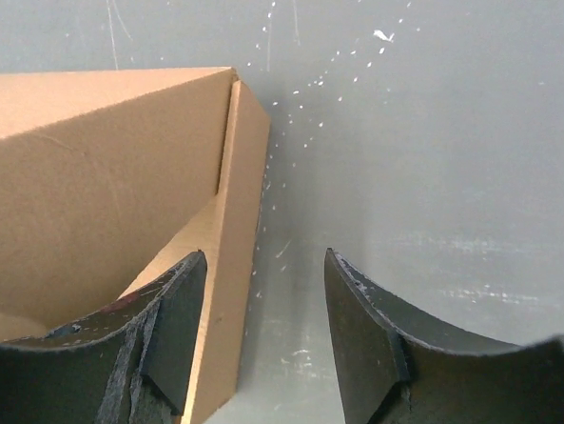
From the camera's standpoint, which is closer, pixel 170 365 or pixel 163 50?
pixel 170 365

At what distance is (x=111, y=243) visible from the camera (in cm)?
12.0

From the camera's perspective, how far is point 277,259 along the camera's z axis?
23.9 cm

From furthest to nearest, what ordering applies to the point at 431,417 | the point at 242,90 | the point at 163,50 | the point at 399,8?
the point at 163,50 → the point at 399,8 → the point at 242,90 → the point at 431,417

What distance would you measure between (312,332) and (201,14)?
24.4cm

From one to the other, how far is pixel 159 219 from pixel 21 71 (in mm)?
290

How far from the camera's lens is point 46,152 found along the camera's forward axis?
0.095 meters

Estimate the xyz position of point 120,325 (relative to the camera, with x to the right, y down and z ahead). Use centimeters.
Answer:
(-3.4, 2.4, 7.8)

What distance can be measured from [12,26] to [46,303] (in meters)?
0.363

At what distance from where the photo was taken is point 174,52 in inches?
11.15

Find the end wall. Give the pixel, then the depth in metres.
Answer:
(241, 263), 0.223 metres

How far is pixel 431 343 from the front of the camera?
0.066m

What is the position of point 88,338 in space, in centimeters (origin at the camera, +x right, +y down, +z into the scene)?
(-3.6, 2.4, 6.8)

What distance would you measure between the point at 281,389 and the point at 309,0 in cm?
25.9

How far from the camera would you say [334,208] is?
0.234 m

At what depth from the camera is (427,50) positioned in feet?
0.761

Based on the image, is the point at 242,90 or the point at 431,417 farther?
the point at 242,90

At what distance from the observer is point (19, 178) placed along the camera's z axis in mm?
89
